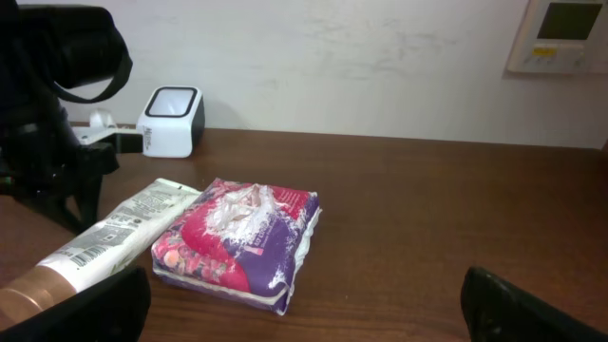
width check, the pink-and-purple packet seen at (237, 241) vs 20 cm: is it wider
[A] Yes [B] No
B
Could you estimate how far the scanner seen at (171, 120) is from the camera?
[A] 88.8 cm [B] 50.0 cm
B
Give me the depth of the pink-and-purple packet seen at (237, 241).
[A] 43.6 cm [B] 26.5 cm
B
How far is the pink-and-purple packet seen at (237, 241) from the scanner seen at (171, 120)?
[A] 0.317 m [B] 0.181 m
A
